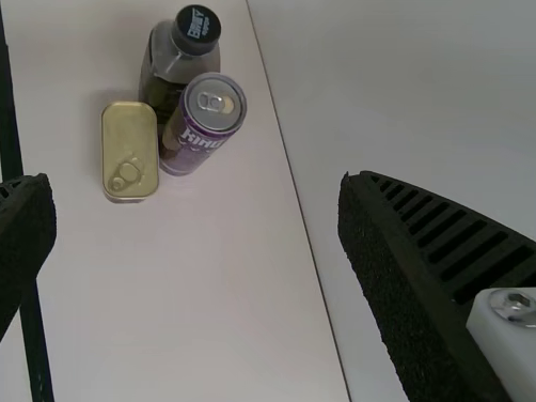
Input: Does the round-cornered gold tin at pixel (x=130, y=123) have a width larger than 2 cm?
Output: yes
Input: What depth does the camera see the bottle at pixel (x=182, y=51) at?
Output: 35.7 cm
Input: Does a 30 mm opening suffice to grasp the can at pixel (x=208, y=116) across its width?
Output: no
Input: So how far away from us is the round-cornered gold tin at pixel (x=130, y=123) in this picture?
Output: 42.8 cm
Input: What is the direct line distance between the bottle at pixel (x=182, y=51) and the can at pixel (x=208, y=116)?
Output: 6.1 cm
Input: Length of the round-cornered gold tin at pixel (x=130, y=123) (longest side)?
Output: 10.2 cm
